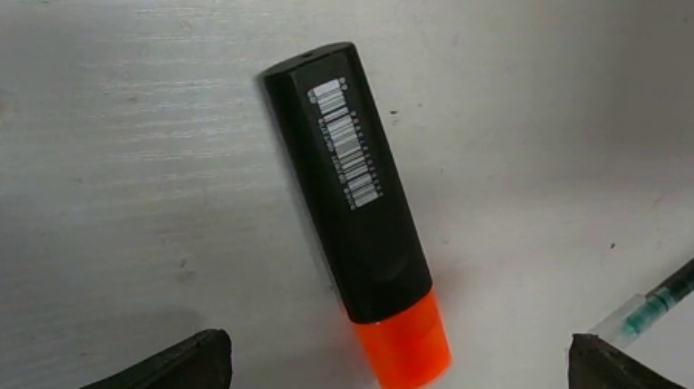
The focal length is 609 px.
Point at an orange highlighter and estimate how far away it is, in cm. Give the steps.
Pixel: (355, 218)
Opposite edges: (317, 237), (406, 206)
Apparent span = sqrt((406 - 317)^2 + (237 - 206)^2) = 94 px
True span: about 2.5 cm
Distance = focal length * true span / apparent span = 609 * 2.5 / 94 = 16.2 cm
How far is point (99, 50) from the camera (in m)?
0.126
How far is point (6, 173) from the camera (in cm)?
12.7
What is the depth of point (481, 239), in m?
0.203
